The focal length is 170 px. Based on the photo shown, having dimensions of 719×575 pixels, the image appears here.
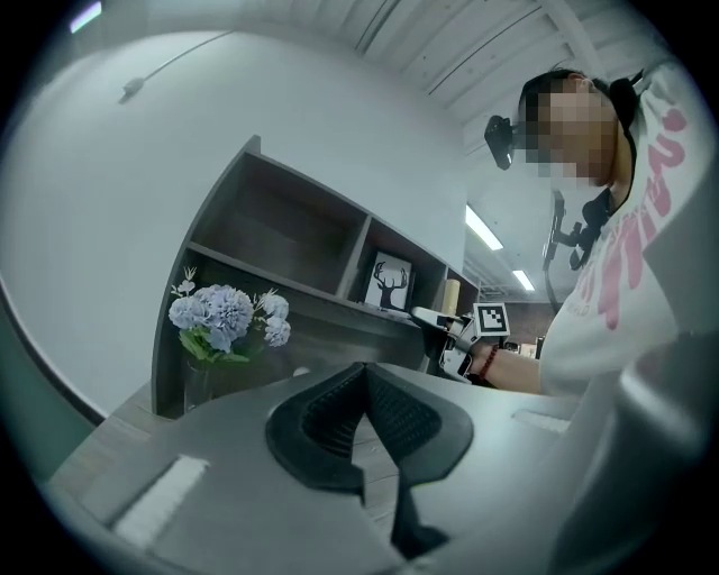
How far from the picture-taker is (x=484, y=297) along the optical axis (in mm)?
4674

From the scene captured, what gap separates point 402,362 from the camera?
1.736ft

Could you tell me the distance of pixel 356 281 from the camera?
50.8 cm

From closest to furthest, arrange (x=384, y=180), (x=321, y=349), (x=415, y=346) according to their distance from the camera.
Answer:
(x=321, y=349)
(x=415, y=346)
(x=384, y=180)

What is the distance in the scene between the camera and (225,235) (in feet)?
1.092

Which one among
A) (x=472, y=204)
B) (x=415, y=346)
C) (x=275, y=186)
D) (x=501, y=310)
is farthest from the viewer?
(x=472, y=204)

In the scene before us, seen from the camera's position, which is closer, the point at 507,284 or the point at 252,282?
the point at 252,282

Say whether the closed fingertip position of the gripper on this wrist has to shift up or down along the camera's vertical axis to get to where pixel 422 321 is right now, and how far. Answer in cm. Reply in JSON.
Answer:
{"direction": "down", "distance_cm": 2.7}

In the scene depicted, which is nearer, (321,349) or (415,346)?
(321,349)

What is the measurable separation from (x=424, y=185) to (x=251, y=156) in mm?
715

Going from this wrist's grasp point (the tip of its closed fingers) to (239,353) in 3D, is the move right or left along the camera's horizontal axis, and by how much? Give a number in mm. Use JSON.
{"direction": "left", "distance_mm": 195}

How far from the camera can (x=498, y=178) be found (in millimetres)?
1469

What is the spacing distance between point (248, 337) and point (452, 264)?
82.3cm

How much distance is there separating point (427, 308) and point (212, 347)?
21.33 inches

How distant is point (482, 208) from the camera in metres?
2.003

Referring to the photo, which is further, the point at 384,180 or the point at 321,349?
the point at 384,180

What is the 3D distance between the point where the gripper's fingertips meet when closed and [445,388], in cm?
5.2

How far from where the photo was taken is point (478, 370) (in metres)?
0.249

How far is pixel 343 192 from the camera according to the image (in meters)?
0.528

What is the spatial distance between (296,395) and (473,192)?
261.9 cm

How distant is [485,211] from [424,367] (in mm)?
2599

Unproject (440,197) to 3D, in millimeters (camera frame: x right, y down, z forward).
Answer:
(406, -436, 763)

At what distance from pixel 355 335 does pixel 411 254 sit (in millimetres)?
302

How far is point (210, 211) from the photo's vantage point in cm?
24.4

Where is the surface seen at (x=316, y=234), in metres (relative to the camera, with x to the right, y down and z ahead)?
(-0.121, -0.133, 0.446)

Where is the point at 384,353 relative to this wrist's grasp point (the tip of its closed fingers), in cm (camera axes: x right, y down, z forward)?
(7.3, 18.5, 43.6)

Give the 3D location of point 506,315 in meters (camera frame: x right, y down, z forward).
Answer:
(0.269, 0.060, 0.256)
